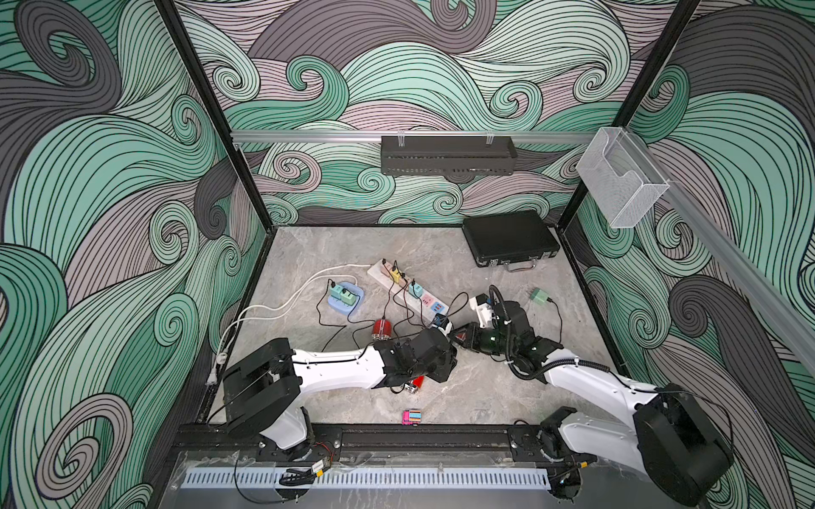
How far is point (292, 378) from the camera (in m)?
0.438
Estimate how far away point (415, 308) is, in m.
0.970
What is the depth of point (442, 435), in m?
0.774
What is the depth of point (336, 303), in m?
0.975
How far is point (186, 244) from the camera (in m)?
0.818
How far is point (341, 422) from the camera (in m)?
0.789
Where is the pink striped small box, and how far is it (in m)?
(409, 417), 0.765 m
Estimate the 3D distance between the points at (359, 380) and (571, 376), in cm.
37.7
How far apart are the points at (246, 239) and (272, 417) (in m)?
0.829
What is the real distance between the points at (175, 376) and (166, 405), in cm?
6.5
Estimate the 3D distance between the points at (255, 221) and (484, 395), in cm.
99.6
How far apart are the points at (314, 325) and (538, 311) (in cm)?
71.3
